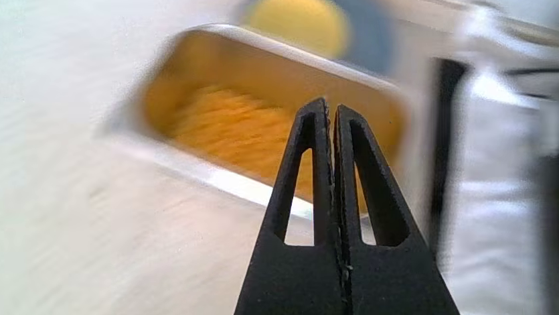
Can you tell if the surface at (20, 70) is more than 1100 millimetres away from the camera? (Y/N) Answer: N
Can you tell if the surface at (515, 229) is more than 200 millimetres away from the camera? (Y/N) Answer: Y
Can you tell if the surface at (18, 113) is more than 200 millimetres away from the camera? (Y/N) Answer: Y
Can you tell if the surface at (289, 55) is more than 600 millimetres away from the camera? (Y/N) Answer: N
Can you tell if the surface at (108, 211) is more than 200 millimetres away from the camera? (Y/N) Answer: Y
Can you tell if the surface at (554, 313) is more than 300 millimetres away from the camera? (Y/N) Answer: Y
